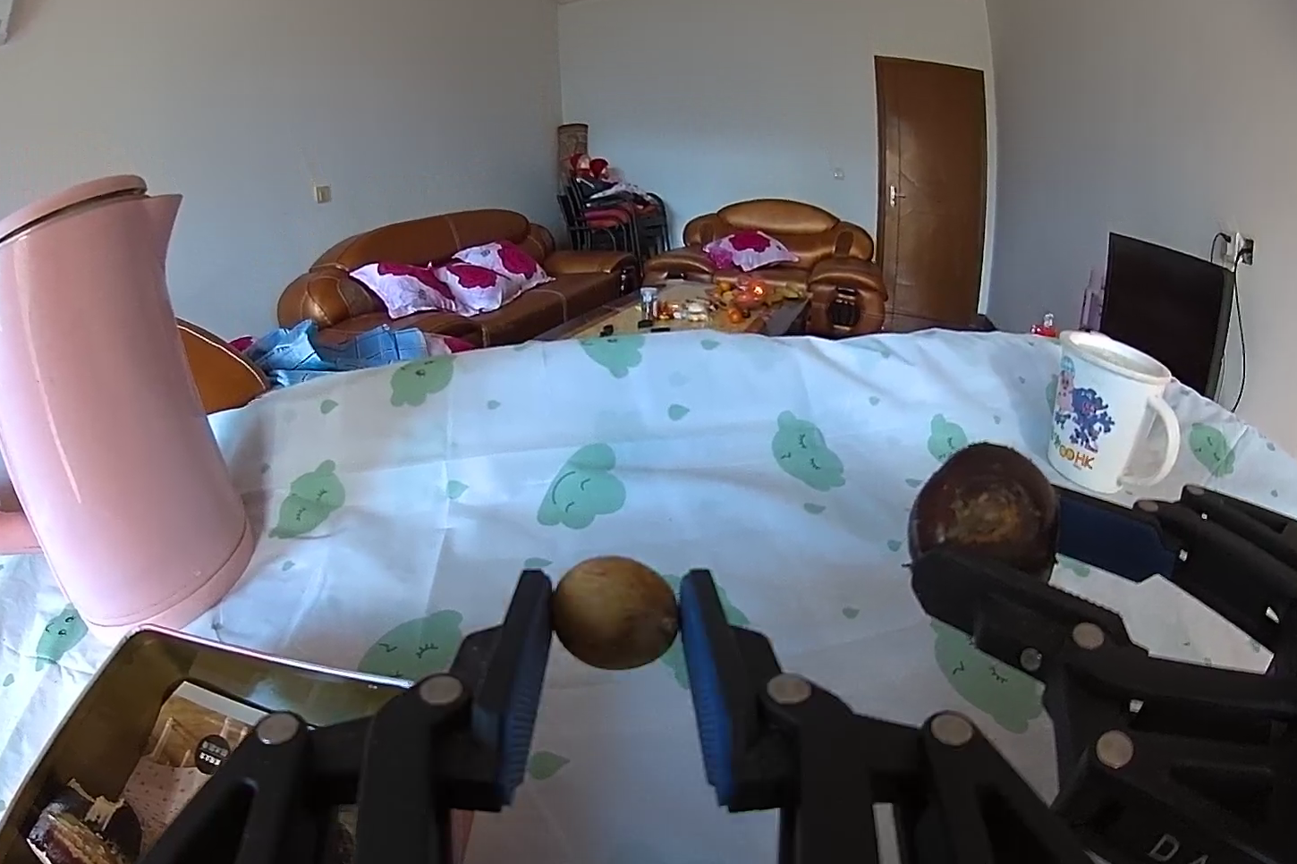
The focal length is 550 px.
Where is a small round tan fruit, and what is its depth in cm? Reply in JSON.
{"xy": [616, 613], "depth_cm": 10.8}
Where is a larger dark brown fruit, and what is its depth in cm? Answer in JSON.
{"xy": [985, 510], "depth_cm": 10.7}
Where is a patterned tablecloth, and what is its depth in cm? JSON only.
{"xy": [542, 463], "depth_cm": 32.6}
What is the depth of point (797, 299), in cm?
221.0
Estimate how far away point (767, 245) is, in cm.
316.6
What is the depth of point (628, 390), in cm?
35.2
